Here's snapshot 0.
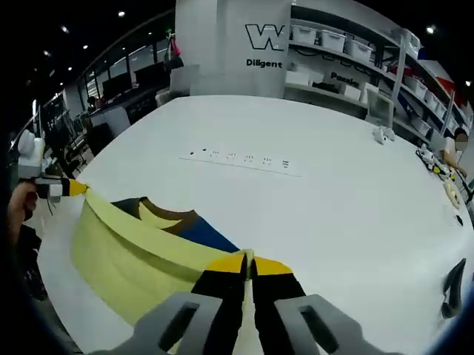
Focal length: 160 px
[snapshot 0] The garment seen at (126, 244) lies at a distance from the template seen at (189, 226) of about 4.2 inches.
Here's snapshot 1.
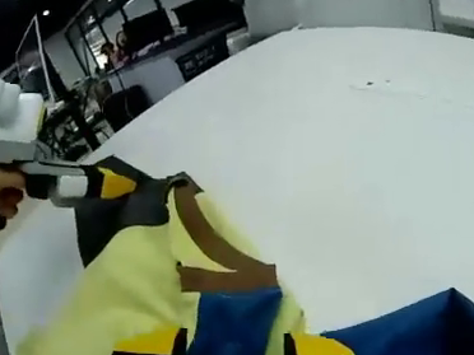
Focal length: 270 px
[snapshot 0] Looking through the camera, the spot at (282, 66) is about 69.5 inches away.
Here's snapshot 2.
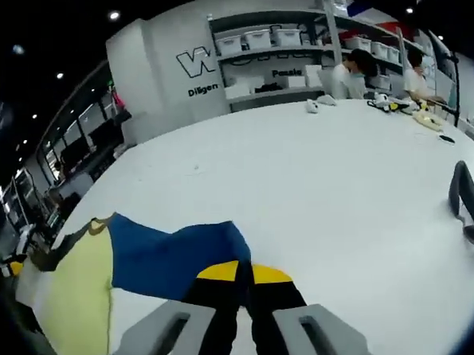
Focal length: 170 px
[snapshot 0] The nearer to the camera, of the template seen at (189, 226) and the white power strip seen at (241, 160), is the template.
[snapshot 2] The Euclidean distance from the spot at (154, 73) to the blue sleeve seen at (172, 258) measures 103.4 inches.
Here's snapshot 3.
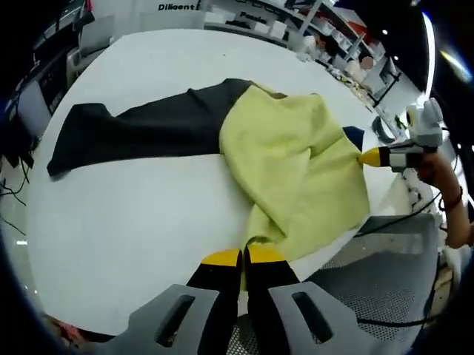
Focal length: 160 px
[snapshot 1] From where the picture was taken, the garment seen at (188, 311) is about 5.9 inches away.
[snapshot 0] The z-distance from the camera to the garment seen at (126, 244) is 6.6 inches.
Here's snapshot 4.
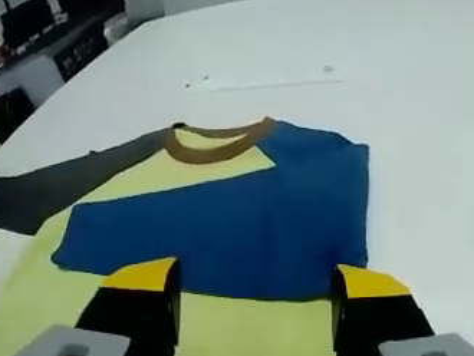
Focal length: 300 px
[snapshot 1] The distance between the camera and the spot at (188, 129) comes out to 16.7 inches.
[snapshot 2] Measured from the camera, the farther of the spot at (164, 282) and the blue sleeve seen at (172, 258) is the blue sleeve seen at (172, 258).
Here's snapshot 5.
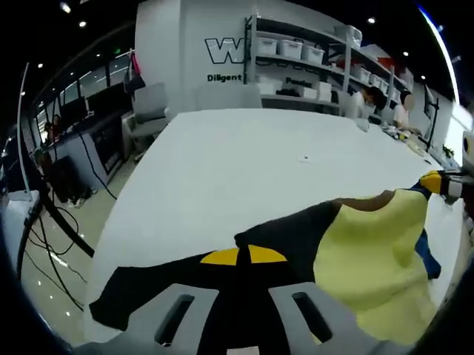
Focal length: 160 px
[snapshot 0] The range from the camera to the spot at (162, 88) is 70.0 inches.
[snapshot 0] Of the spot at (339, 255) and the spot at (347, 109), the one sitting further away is the spot at (347, 109).
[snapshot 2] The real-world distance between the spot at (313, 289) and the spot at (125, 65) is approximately 117.3 inches.
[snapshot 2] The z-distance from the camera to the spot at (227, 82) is 84.8 inches.
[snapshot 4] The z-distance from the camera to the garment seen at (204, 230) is 10.1 inches.
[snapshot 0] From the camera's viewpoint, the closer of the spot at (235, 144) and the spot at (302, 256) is the spot at (302, 256).
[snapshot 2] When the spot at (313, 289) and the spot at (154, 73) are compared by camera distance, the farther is the spot at (154, 73).
